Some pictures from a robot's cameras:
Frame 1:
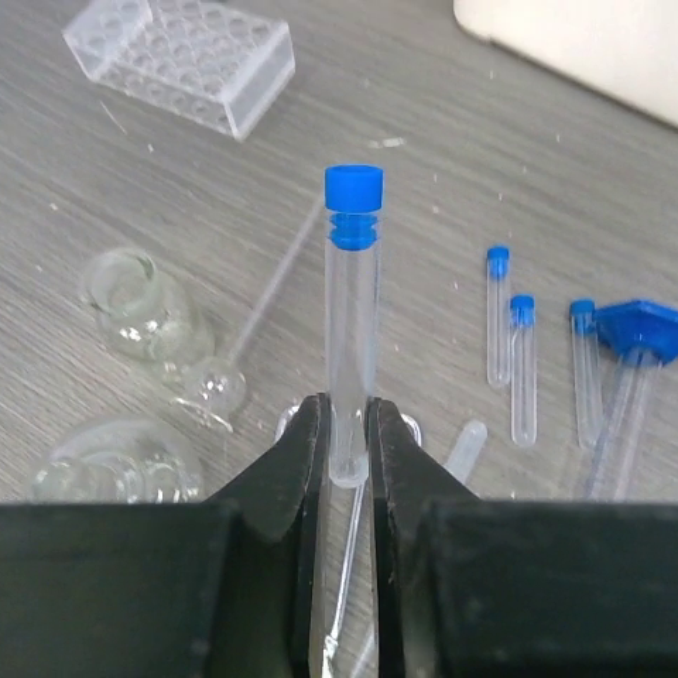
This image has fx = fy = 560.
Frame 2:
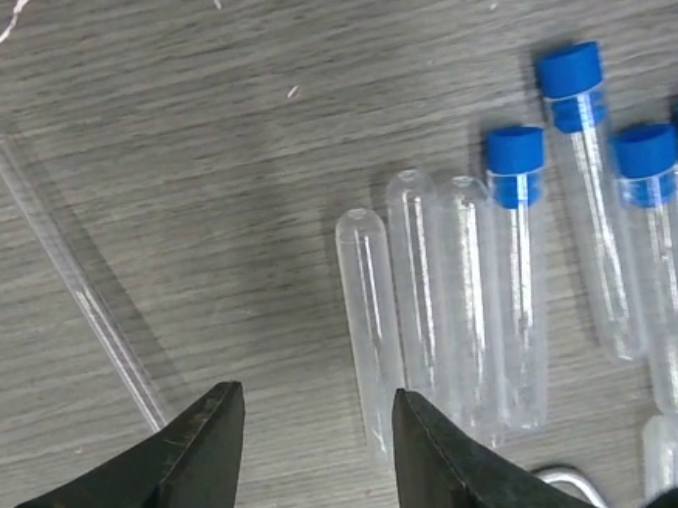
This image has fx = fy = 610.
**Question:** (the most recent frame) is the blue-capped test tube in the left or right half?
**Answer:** Right

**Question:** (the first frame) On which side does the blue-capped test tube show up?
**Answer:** Right

